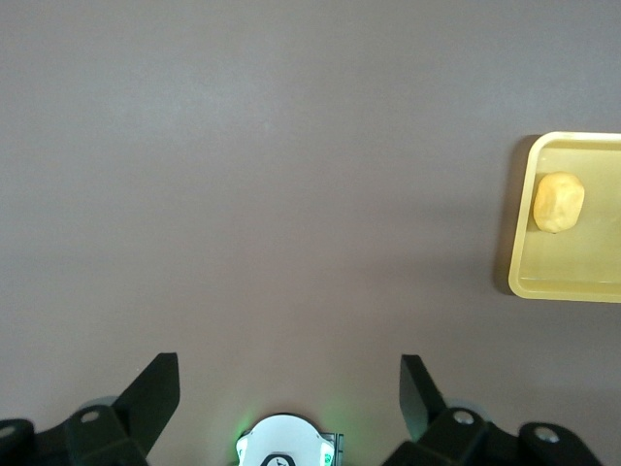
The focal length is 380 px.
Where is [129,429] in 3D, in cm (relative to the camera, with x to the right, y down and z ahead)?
(-5.6, 5.9, 11.4)

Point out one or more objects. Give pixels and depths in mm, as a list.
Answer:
- potato (559, 202): 543 mm

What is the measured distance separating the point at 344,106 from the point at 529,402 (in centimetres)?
60.8

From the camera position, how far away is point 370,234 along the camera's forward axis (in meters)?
0.617

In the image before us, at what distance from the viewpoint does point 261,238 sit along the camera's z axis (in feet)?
2.066

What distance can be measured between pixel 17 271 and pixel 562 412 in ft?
3.318

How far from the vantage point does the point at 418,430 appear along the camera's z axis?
121mm

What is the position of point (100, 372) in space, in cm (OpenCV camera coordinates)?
(-40.7, 25.8, 71.2)

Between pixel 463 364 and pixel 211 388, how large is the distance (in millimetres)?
464

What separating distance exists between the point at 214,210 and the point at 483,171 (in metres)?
0.434

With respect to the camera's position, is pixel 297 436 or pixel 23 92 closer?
pixel 23 92

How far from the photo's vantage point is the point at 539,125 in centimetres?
56.3

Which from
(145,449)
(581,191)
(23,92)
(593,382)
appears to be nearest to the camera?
(145,449)

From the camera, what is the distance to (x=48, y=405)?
739 mm

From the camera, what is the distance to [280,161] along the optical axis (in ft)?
1.962

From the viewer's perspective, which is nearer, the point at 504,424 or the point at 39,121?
the point at 39,121

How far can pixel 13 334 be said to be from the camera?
70.5 cm

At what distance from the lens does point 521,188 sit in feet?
1.926
